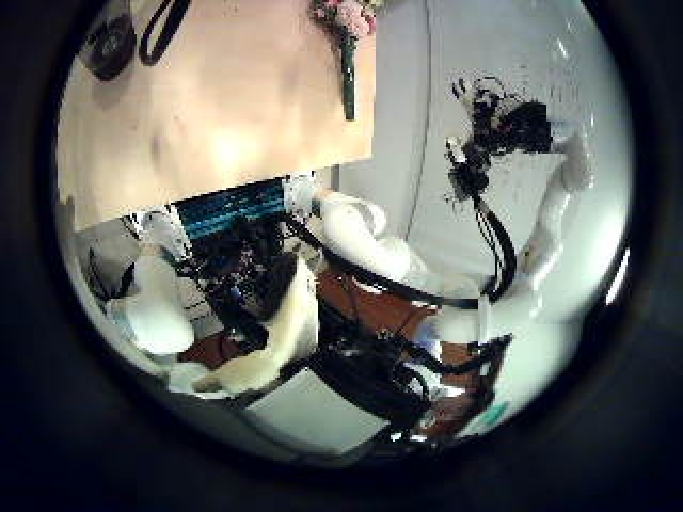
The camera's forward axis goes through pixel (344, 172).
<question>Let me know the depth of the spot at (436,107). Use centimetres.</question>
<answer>91.7</answer>
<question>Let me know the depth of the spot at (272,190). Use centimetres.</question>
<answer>48.3</answer>
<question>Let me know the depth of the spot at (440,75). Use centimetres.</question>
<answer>84.9</answer>
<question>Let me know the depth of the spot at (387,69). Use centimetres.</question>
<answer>107.9</answer>
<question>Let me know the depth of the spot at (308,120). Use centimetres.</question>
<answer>48.1</answer>
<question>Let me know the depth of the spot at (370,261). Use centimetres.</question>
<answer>26.3</answer>
